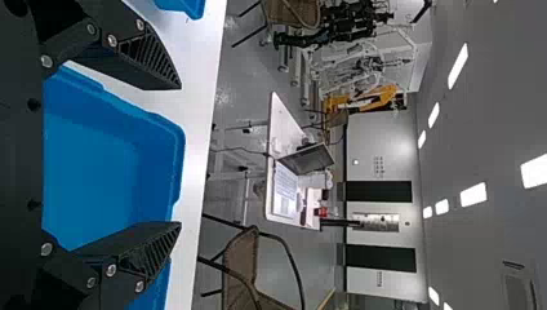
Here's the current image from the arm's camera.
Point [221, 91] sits 89.7 inches from the camera.
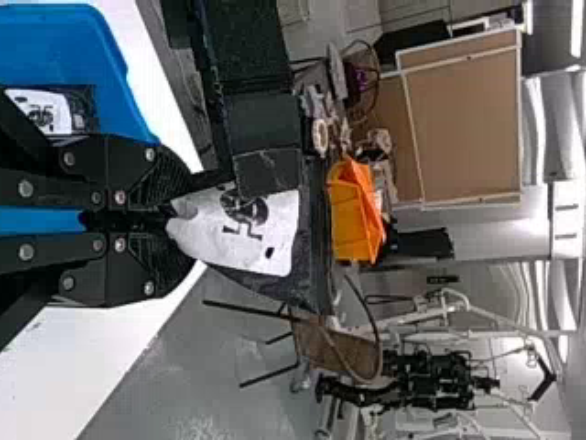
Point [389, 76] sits 129.4 inches from the camera.
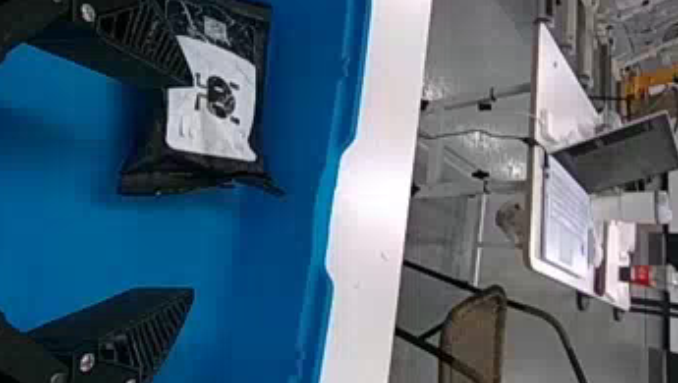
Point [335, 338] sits 14.4 inches from the camera.
